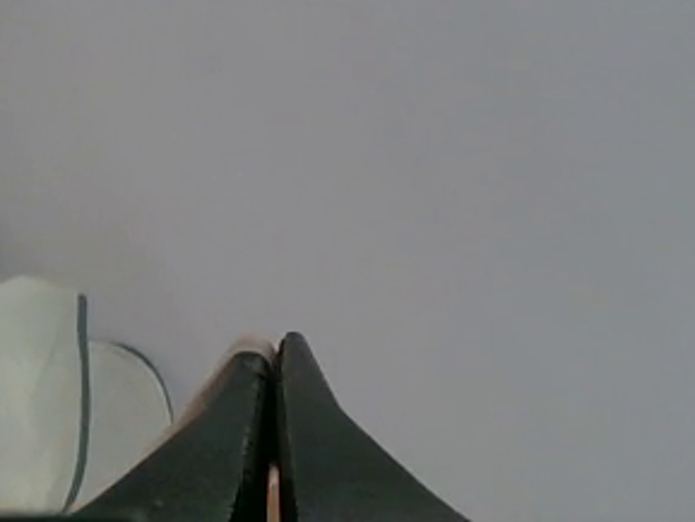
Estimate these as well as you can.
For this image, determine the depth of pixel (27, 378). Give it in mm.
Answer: It's 676 mm away.
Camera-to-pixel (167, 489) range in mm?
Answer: Roughly 87 mm from the viewpoint.
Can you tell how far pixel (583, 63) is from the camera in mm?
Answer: The depth is 790 mm.
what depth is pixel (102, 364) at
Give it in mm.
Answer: Close to 774 mm.
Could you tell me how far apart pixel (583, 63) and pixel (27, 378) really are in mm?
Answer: Approximately 508 mm.
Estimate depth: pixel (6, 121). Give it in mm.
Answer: Roughly 837 mm from the viewpoint.
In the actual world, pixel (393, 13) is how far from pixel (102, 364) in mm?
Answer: I get 386 mm.
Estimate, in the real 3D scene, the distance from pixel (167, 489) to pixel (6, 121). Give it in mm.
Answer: ~820 mm
